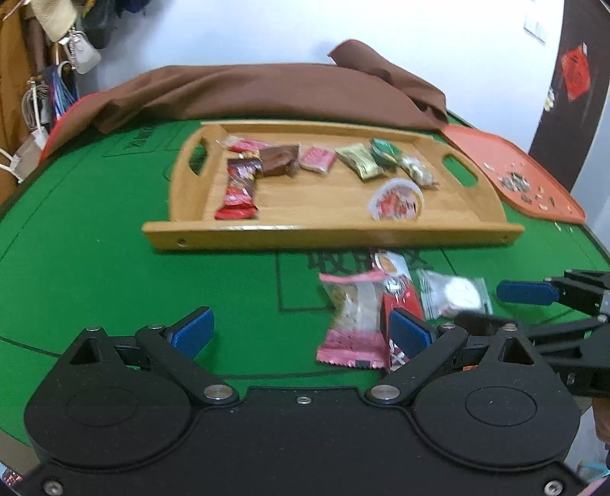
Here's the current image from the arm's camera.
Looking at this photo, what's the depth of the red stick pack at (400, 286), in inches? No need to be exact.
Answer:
Approximately 8 inches
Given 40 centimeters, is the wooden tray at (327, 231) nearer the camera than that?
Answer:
Yes
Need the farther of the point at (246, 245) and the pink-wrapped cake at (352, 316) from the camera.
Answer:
The point at (246, 245)
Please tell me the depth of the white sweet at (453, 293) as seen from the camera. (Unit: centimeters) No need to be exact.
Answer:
Approximately 19 centimeters
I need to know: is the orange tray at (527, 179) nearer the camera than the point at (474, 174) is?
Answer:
No
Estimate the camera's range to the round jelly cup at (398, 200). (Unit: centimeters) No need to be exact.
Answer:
Approximately 24 centimeters
